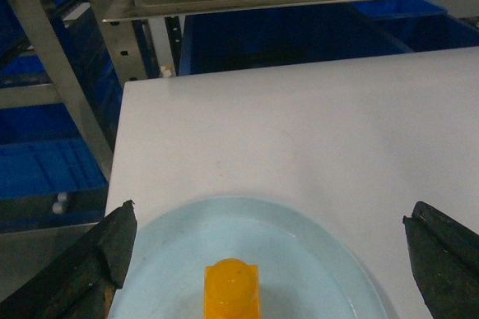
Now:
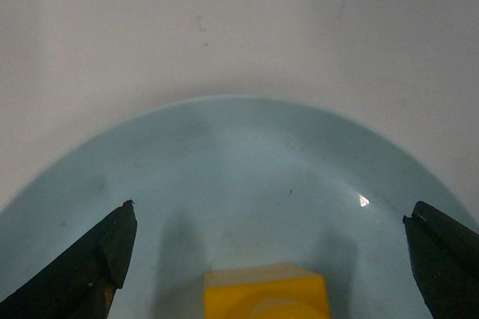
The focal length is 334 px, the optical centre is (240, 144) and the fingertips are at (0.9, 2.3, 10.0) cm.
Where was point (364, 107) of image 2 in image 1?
[306, 205]
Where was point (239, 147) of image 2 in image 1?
[231, 225]
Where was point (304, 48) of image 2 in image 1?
[274, 175]
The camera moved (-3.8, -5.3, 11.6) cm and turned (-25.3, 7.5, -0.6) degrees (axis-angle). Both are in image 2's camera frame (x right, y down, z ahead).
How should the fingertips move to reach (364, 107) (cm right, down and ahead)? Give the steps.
Match in image 1: (306, 205)
Lens distortion: small
Corrected for the turn = (306, 205) rotated by (25.3, -7.5, 0.6) degrees = (262, 55)
Disparity in x = 262 − 364 = -102 px
Pixels from centre = 262 − 240 = 22 px
Depth = (focal length × move right − pixels from centre × move ahead) / disparity = (334 × (-3.8) − 22 × 11.6) / (-102) = (-1269.2 − 255.2) / (-102) = -1524.4 / (-102) = 14.9 cm
Right of the camera = (x − centre x) × depth / focal length = (364 − 240) × 14.9 / 334 = 5.5 cm
Down from the camera = (y − centre y) × depth / focal length = (107 − 144) × 14.9 / 334 = -1.7 cm
From the fingertips = (right, down, depth) − fingertips = (5.5, -1.7, 14.9) − (0.9, 2.3, 10.0) = (4.6, -4.0, 4.9) cm
Between the fingers? no
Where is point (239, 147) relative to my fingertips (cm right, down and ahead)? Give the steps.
Match in image 1: (231, 225)
Lens distortion: small
Corrected for the turn = (231, 225) rotated by (25.3, -7.5, 0.6) degrees = (186, 75)
Disparity in y = 75 − 147 = -72 px
Pixels from centre = 75 − 144 = -69 px
Depth = (focal length × move down − pixels from centre × move ahead) / disparity = (334 × (-5.3) − (-69) × 11.6) / (-72) = (-1770.2 − (-800.4)) / (-72) = -969.8 / (-72) = 13.5 cm
Right of the camera = (x − centre x) × depth / focal length = (239 − 240) × 13.5 / 334 = 0.0 cm
Down from the camera = (y − centre y) × depth / focal length = (147 − 144) × 13.5 / 334 = 0.1 cm
From the fingertips = (right, down, depth) − fingertips = (0.0, 0.1, 13.5) − (0.9, 2.3, 10.0) = (-0.9, -2.2, 3.5) cm
Between the fingers? no
